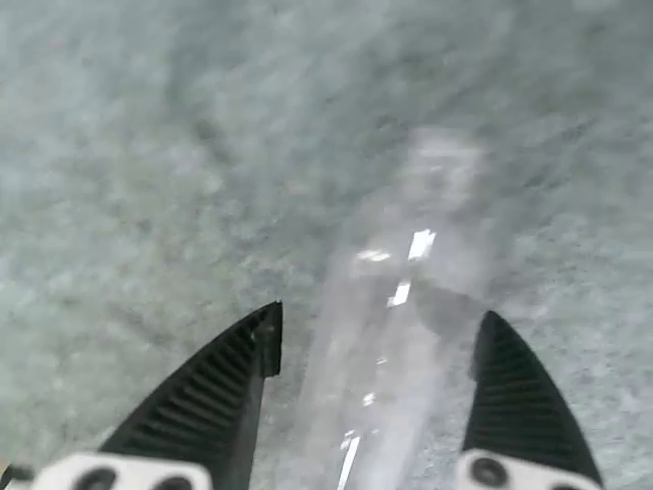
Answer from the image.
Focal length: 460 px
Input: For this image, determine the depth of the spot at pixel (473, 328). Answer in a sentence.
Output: I'd estimate 6.0 inches.
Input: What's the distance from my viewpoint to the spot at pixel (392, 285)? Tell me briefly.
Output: 5.9 inches or so.
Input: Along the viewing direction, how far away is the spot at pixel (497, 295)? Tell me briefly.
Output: 5.8 inches.
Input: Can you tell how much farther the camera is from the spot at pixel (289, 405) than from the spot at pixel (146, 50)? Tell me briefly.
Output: Estimated 2.2 inches.
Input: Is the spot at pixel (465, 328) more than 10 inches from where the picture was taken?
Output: No
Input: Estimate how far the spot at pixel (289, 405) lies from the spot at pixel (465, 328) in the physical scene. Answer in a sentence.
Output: That's roughly 2.9 inches.
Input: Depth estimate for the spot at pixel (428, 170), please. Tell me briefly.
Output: Maybe 5.1 inches.
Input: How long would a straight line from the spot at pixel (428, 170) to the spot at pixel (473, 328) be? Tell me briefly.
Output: Estimated: 2.3 inches.
